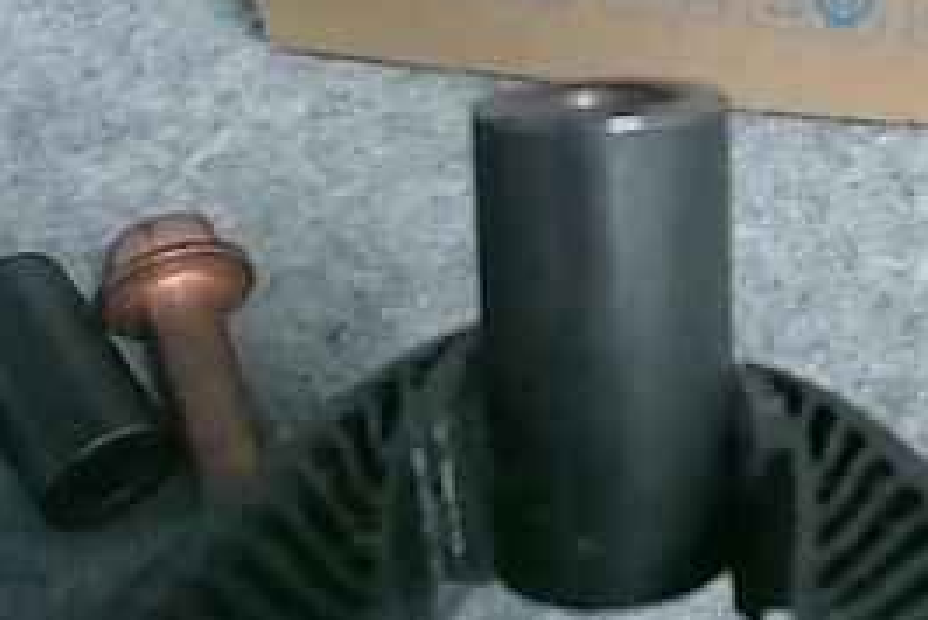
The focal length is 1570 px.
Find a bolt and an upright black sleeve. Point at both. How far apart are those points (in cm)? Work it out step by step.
Bolt: pixel (180, 313), depth: about 20.5 cm
Upright black sleeve: pixel (600, 313), depth: about 11.6 cm
Gap across the image: about 6.2 cm
Depth gap = 20.5 - 11.6 = 8.9 cm
Straight-line distance = sqrt(gap across the image^2 + depth gap^2) = sqrt(6.2^2 + 8.9^2) = 10.8 cm
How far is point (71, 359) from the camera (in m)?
0.199
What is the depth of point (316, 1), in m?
0.237
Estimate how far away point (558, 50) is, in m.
0.237
